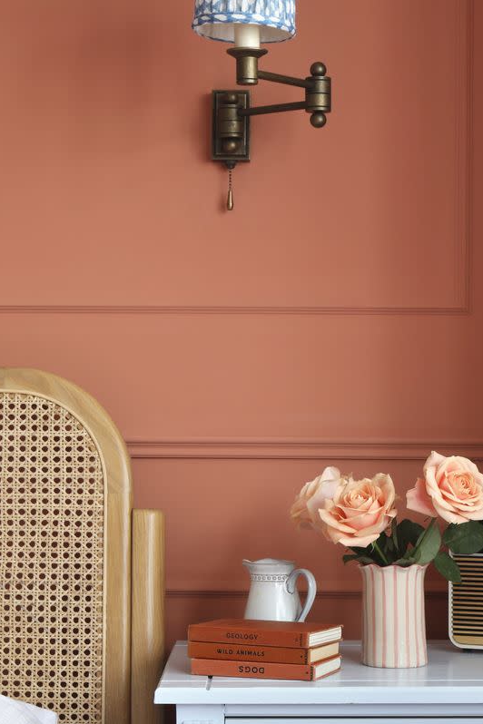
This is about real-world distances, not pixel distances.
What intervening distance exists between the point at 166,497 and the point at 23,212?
1.86 ft

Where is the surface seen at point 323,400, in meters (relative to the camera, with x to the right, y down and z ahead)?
(0.15, 0.07, 2.12)

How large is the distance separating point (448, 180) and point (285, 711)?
0.99 meters

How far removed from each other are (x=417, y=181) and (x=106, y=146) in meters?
0.56

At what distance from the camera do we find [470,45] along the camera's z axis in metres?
2.13

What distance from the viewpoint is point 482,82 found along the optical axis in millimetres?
2132

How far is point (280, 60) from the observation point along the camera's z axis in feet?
7.05

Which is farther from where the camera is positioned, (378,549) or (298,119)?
(298,119)

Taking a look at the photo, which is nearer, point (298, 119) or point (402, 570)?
point (402, 570)

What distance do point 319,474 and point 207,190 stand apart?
0.54 meters

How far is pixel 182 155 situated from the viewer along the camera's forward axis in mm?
2147

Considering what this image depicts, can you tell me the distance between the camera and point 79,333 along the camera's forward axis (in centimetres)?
215

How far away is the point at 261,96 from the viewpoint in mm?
2150

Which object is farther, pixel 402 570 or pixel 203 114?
pixel 203 114

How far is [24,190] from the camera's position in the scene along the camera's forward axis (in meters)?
2.16

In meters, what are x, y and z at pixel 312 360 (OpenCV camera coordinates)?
(0.13, 0.00, 2.12)

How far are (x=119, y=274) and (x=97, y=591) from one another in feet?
1.85

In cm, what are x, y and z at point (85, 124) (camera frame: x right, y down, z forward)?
(-28, -42, 216)

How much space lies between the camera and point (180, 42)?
2158 mm

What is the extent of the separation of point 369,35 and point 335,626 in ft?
3.44

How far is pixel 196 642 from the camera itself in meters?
1.77
